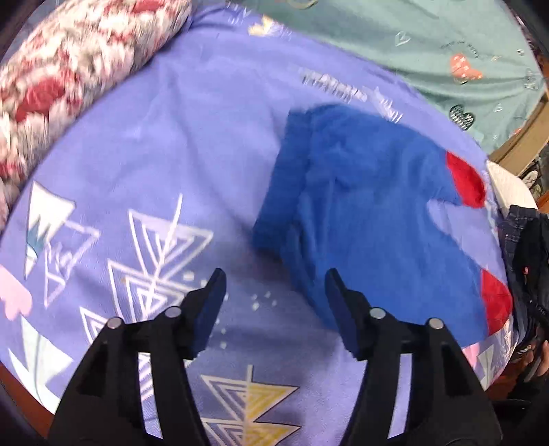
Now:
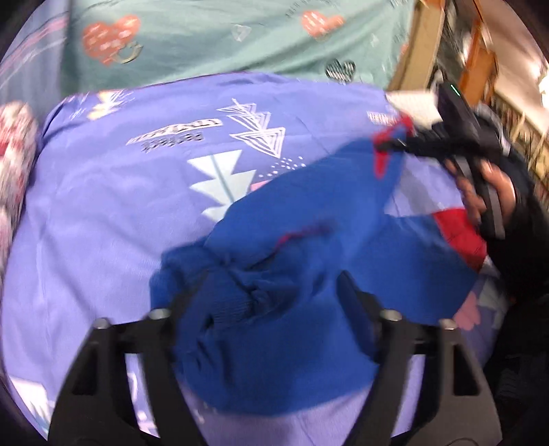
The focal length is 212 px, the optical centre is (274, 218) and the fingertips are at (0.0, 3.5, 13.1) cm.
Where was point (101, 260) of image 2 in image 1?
[230, 131]
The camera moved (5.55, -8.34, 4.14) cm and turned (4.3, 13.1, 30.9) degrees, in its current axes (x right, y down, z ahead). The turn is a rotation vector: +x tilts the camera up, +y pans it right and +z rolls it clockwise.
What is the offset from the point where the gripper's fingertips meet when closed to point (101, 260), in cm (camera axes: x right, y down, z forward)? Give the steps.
Same point in image 1: (230, 131)
Lens distortion: too large to triangulate
Depth: about 18.5 cm
Right of the camera: about -20.5 cm
Down from the camera: about 4.9 cm
From the fingertips = (right, down, depth) - fingertips = (-20.5, 4.9, 18.5) - (0.0, 3.5, 13.1) = (-20.5, 1.4, 5.4) cm
Between the fingers? no
